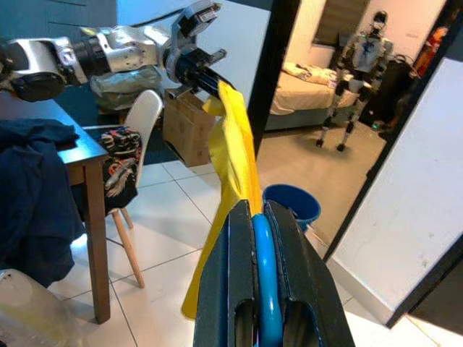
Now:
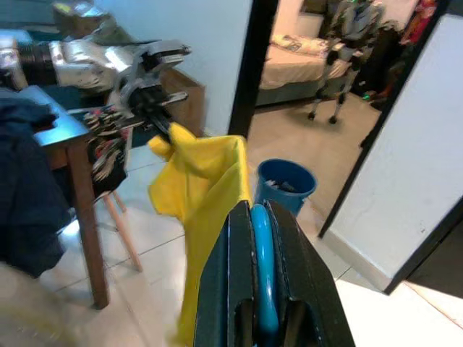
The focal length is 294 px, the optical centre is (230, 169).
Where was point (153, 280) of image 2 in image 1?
[155, 297]
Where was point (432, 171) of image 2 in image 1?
[434, 205]
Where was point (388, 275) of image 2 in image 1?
[390, 307]
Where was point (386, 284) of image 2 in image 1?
[388, 317]
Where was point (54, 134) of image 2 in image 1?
[75, 153]
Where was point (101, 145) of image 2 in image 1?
[115, 164]
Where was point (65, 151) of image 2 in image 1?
[83, 169]
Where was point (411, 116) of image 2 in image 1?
[413, 151]
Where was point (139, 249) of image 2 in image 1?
[143, 266]
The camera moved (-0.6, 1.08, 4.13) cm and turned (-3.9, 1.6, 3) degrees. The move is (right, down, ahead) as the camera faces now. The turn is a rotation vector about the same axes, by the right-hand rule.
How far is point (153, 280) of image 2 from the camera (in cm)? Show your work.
Same point in image 1: (155, 297)
Lens distortion: small
Corrected for the turn = (155, 297) rotated by (3.9, -1.6, -3) degrees = (155, 279)
Parallax in x = 155 − 153 = 2 px, too small to triangulate
Estimated depth ≈ 112.4 cm
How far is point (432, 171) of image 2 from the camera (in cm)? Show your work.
Same point in image 1: (434, 205)
Lens distortion: small
Corrected for the turn = (434, 205) rotated by (3.9, -1.6, -3) degrees = (422, 174)
Parallax in x = 422 − 432 = -10 px
Pixels from centre = 422 − 230 = 192 px
Depth = (focal length × move right − pixels from centre × move ahead) ÷ parallax = (294 × (-0.6) − 192 × 4.13) ÷ (-10) = (-176.4 − 792.96) ÷ (-10) = -969.36 ÷ (-10) = 96.9 cm
